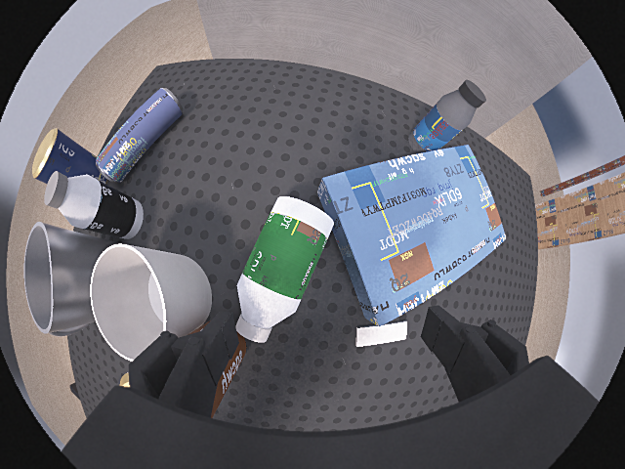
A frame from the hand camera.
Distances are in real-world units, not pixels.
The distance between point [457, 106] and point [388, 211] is 5.6 inches.
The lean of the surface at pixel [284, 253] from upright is 90°.
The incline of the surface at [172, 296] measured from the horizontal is 90°.
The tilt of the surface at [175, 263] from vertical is 1°.
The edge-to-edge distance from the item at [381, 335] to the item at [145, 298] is 6.0 inches.
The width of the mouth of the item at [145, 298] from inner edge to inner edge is 3.3 inches.
